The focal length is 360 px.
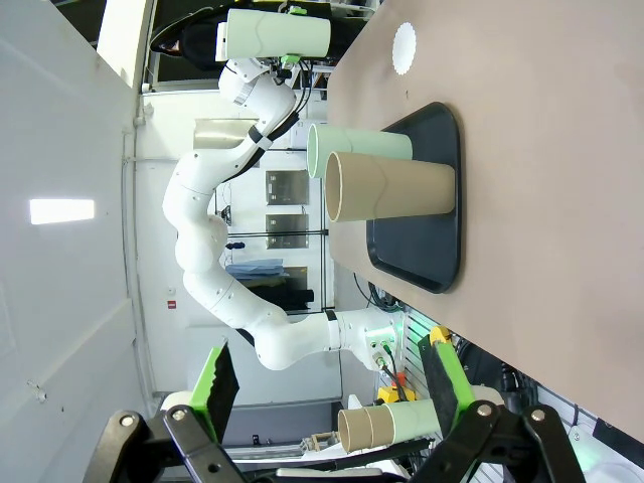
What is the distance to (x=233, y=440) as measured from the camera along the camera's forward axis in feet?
15.904

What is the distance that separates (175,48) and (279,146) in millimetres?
2459

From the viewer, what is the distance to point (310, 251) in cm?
456.5

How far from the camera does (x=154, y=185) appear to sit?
4.242 metres

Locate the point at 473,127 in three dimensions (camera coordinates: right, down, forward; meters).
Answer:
(0.180, -0.151, 0.398)

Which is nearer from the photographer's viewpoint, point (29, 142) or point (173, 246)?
point (29, 142)

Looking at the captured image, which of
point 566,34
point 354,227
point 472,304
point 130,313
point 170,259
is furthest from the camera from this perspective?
point 170,259

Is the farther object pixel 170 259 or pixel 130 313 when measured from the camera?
pixel 170 259

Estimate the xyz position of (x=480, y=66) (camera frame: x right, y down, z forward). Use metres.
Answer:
(0.185, -0.220, 0.367)

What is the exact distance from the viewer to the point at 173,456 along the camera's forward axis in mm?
101

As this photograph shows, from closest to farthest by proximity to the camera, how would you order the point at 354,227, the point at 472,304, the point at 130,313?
the point at 472,304
the point at 354,227
the point at 130,313

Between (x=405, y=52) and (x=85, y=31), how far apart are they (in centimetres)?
476.9

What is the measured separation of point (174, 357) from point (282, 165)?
9.403ft

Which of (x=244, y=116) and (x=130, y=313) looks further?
(x=244, y=116)

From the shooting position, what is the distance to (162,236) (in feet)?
14.118

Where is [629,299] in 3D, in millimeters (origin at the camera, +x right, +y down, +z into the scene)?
(230, 35, 205)

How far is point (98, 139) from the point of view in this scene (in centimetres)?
299.1

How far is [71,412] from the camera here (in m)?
2.106

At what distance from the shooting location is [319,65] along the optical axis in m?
2.982

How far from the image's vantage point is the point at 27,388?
157.9cm

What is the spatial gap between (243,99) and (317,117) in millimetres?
4109

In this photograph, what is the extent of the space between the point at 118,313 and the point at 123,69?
2900 mm

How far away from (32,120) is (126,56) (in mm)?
2462
